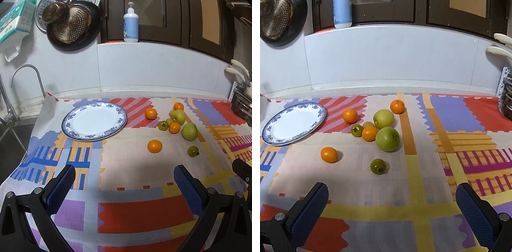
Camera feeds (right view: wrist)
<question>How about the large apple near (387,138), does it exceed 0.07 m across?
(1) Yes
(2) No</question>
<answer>2</answer>
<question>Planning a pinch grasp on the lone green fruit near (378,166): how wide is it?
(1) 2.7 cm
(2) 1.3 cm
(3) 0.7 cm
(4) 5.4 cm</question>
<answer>1</answer>
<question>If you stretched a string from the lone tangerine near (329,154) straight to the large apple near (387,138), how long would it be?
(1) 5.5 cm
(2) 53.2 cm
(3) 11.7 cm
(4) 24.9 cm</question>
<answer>3</answer>
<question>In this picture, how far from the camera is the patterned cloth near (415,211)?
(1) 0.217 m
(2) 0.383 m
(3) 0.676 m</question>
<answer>1</answer>
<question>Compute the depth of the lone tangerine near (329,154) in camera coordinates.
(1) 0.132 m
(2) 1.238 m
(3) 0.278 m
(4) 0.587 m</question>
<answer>3</answer>
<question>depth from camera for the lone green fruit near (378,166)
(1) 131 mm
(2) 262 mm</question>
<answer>2</answer>
